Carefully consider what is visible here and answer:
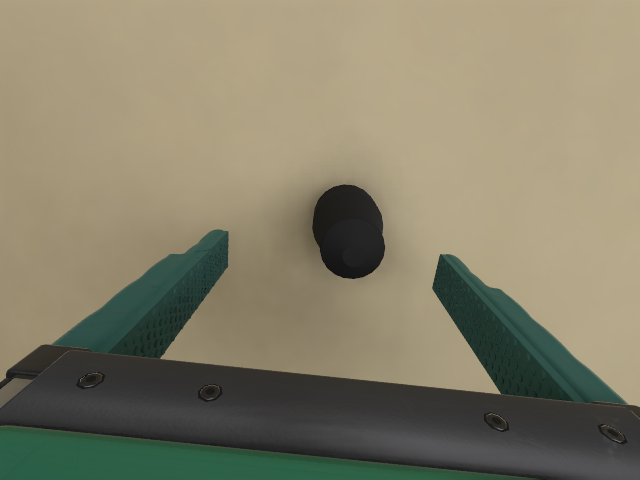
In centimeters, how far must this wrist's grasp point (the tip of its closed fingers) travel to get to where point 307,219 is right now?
5.8

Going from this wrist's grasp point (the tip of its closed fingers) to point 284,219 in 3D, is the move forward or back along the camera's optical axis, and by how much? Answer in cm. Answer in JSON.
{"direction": "forward", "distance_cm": 4.8}

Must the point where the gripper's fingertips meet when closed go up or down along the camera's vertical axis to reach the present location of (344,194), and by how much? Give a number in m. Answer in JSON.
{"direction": "up", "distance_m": 0.042}

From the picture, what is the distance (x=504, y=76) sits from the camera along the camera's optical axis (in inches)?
8.76

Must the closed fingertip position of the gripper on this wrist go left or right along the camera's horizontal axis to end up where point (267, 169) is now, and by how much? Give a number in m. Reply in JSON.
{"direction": "left", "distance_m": 0.046}

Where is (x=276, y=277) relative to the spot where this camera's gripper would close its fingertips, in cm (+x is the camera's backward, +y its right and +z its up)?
(-6.4, -4.3, -1.8)

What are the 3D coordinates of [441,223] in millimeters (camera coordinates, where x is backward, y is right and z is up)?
(-255, 93, 13)

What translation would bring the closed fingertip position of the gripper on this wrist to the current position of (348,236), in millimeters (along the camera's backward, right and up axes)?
(34, 7, 14)

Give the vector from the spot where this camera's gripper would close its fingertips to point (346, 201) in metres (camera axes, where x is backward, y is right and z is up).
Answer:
(0.004, 0.008, 0.036)

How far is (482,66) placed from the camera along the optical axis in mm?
221

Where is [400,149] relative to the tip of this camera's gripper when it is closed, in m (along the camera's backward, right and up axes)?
(-0.031, 0.050, 0.077)

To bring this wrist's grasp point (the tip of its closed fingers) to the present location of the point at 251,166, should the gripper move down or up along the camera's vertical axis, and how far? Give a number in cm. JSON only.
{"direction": "up", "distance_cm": 6.6}

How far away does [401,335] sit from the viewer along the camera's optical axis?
0.941 ft

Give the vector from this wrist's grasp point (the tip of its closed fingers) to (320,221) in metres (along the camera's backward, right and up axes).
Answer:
(0.003, -0.007, 0.024)

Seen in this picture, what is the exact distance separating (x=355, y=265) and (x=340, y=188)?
76 millimetres

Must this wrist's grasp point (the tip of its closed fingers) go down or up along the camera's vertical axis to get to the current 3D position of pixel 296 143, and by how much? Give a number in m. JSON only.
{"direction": "up", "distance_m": 0.081}

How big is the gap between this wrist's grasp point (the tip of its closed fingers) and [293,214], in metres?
0.063

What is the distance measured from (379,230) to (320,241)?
0.112 ft

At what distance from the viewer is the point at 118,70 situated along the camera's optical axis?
0.226 meters

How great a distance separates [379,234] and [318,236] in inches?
1.58
